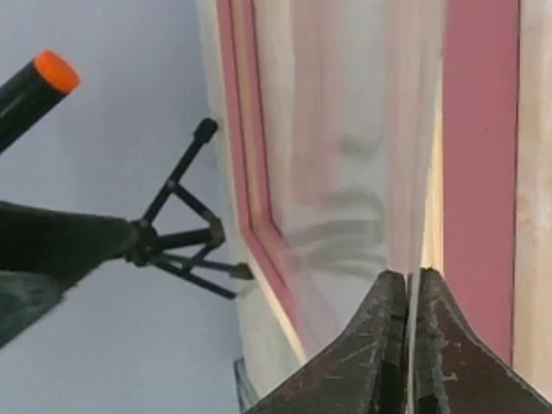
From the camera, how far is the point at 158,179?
31.26 inches

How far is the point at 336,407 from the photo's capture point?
0.276ft

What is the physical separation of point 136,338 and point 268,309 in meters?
0.258

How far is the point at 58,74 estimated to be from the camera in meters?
0.564

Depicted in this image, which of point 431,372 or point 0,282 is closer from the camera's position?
point 431,372

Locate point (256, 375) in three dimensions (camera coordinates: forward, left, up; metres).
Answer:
(0.711, 0.014, -0.150)

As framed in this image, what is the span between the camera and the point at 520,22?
0.173 m

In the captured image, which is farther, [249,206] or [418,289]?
[249,206]

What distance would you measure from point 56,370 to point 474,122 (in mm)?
701

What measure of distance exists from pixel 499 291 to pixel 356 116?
126 mm

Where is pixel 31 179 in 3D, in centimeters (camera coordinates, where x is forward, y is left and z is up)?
(77.3, 22.0, 2.7)

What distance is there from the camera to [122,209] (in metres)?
0.794

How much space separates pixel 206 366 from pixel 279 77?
1.549 ft

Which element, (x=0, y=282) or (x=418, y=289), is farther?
(x=0, y=282)

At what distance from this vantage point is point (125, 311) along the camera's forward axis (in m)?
0.811

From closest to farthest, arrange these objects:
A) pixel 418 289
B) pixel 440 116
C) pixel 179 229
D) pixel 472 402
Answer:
pixel 472 402 < pixel 418 289 < pixel 440 116 < pixel 179 229

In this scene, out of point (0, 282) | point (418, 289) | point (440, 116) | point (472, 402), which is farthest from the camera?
point (0, 282)

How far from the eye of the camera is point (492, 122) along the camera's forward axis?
18.1 cm

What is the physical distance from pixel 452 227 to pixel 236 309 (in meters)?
0.637

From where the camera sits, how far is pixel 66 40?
75.6cm

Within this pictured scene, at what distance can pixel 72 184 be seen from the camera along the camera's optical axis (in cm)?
78.0

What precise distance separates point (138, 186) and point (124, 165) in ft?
0.081

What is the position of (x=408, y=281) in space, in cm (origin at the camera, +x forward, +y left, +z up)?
(13.7, -2.4, -1.3)
